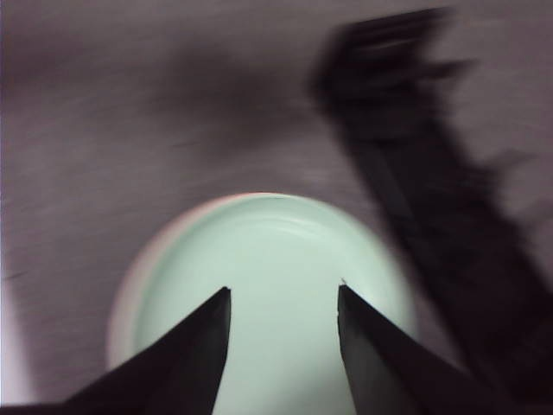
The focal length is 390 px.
The camera sees the spot at (288, 314) at a depth of 12.3 inches.
Given the spot at (519, 159) and the spot at (333, 183), the farther one from the lens is the spot at (519, 159).
The range from the camera to the spot at (493, 210) is 15.1 inches.
From the lens, the spot at (433, 275) is about 13.4 inches away.
Looking through the camera, the spot at (454, 250) is about 13.8 inches away.
The depth of the spot at (458, 277) is 13.8 inches.
